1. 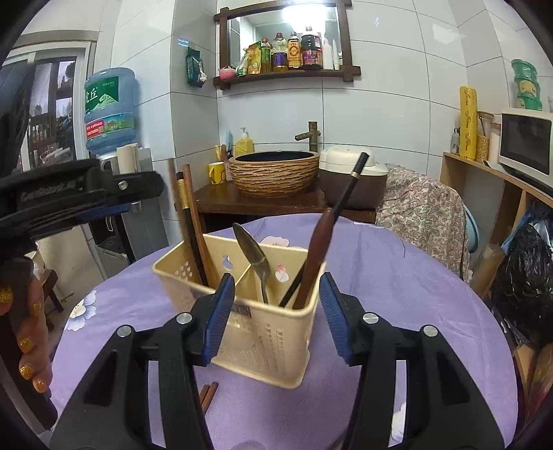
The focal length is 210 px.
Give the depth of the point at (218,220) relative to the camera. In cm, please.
96.6
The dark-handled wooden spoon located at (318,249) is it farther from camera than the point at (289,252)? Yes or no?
no
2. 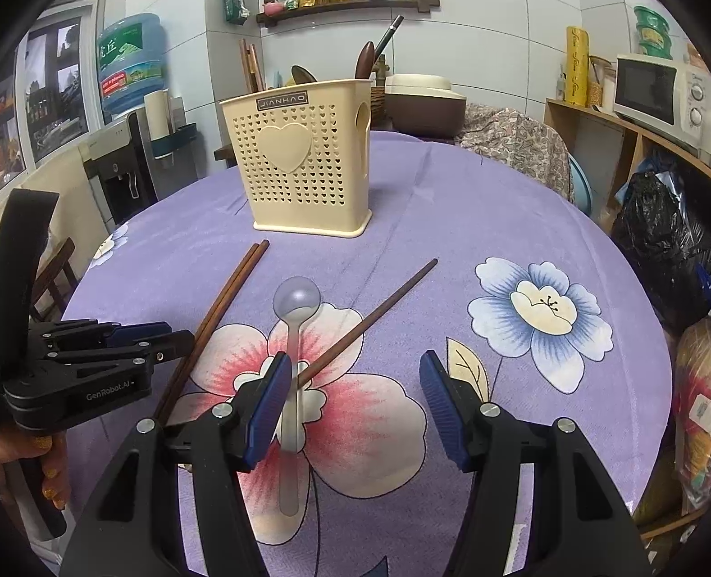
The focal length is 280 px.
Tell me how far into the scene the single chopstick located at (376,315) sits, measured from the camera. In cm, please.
19.8
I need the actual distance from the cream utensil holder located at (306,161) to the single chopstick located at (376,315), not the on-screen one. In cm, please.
15.3
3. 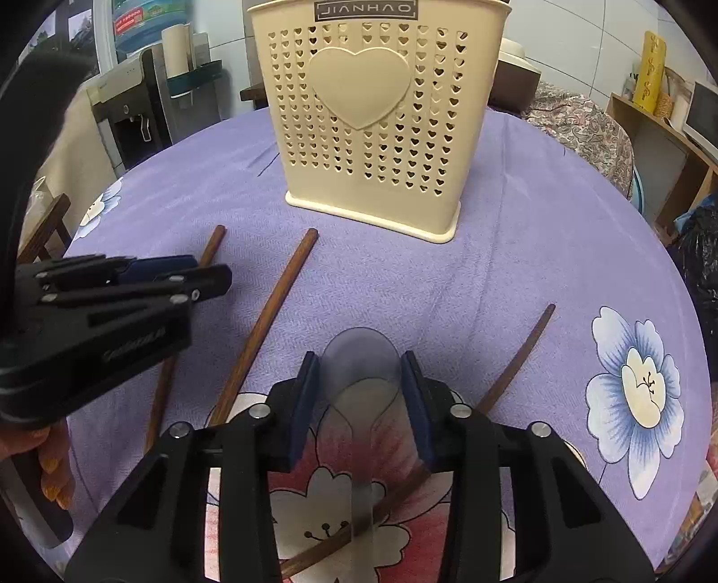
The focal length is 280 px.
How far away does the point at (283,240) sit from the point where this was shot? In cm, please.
18.1
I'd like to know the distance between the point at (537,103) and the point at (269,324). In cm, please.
82.3
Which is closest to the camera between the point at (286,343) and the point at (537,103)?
point at (286,343)
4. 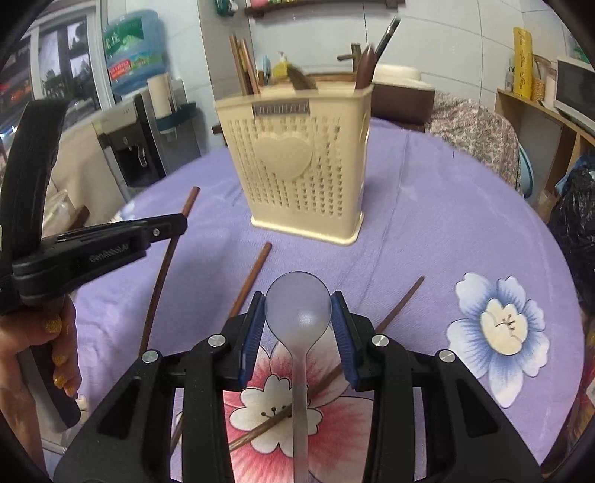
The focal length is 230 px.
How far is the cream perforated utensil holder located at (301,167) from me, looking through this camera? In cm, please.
19.7
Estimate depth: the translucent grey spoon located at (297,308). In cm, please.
10.9
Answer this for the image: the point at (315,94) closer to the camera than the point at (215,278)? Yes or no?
yes
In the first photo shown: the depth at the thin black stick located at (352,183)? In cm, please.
16.3
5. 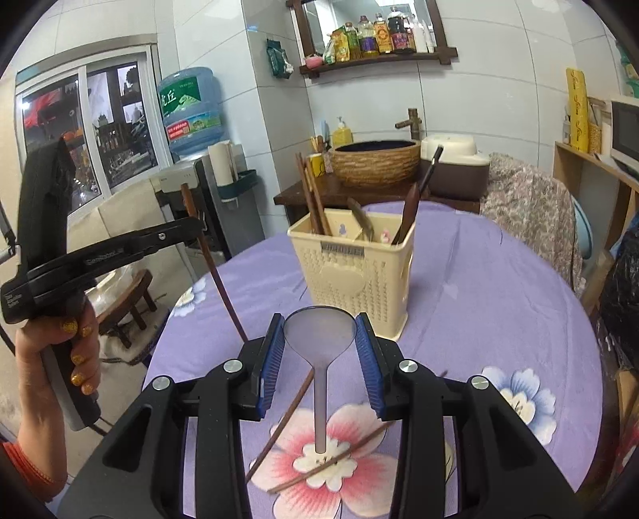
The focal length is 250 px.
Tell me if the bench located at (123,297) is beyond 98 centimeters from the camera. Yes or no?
no
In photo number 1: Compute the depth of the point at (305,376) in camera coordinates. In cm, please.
20.5
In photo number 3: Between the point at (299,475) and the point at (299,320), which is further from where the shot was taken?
point at (299,320)
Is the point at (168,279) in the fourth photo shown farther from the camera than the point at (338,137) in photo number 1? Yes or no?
no
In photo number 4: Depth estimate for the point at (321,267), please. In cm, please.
22.5
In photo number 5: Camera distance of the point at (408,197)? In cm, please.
24.9
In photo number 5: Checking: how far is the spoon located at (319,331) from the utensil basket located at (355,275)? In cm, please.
17.0
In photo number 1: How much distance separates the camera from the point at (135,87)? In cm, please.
69.9
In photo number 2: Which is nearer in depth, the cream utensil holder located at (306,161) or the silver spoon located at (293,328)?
silver spoon
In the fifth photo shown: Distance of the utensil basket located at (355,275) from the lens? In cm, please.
27.4
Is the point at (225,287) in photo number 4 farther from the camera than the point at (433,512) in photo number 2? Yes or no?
yes
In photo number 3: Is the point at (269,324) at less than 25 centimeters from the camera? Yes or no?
yes
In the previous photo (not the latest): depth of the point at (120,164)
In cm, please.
80.1
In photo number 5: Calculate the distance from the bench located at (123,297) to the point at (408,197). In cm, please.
69.1
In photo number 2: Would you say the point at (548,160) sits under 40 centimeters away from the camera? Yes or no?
no
